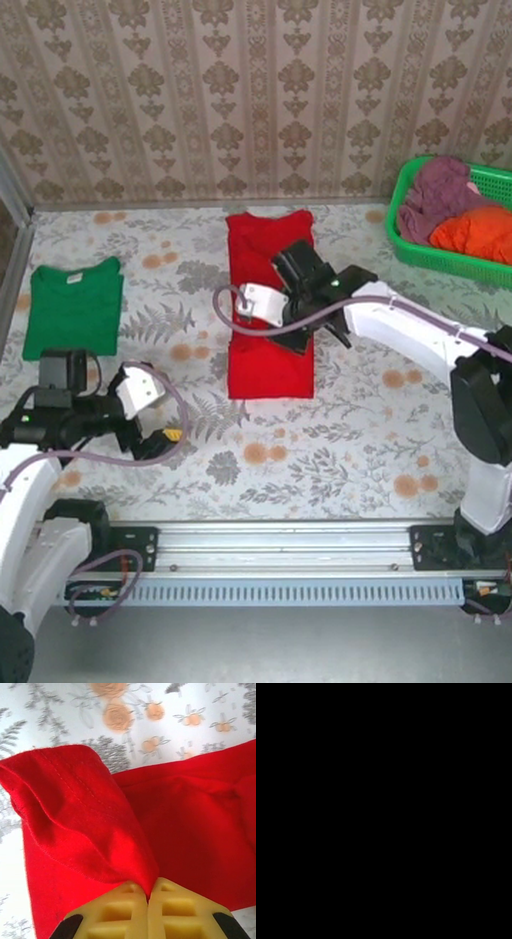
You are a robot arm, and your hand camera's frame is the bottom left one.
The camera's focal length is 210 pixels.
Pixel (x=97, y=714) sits twenty-one centimetres from the camera.
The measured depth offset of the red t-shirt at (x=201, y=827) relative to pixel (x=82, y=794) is eleven centimetres.
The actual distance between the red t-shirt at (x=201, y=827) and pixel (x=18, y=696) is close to twenty-two centimetres.
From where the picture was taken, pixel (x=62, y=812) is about nine centimetres away.
